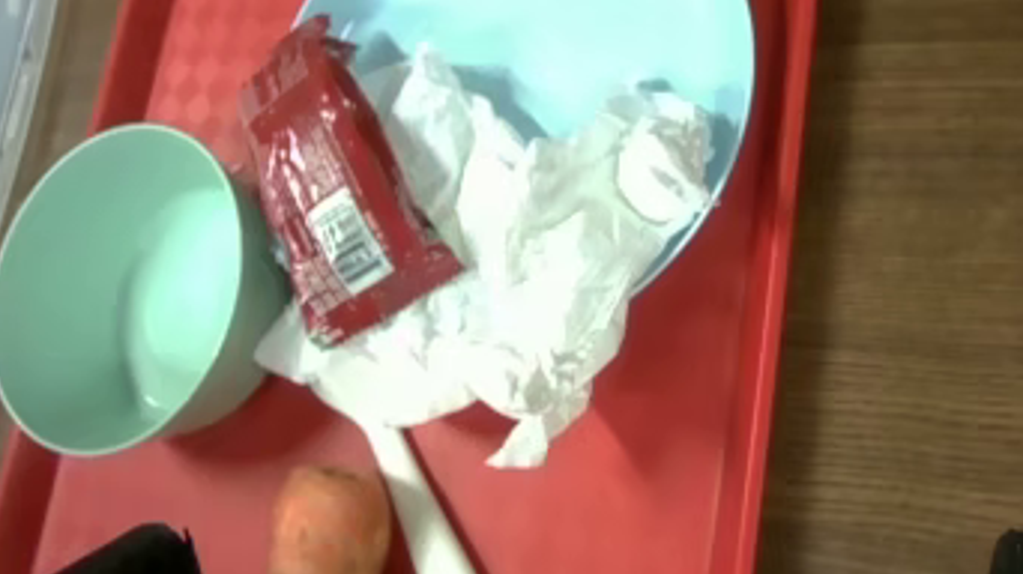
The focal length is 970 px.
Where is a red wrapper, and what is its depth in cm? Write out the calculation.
Pixel: (372, 261)
Edge pixels: (266, 212), (388, 148)
Apparent span = √((388 - 266)² + (212 - 148)²) = 138 px
Actual span ≈ 4.8 cm
Distance from the camera = focal length × actual span / apparent span = 970 × 4.8 / 138 = 33.7 cm
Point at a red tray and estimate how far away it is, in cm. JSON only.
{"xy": [611, 536], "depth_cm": 30.3}
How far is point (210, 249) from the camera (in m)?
0.39
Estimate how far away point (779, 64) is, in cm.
31.8
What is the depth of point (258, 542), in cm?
34.7
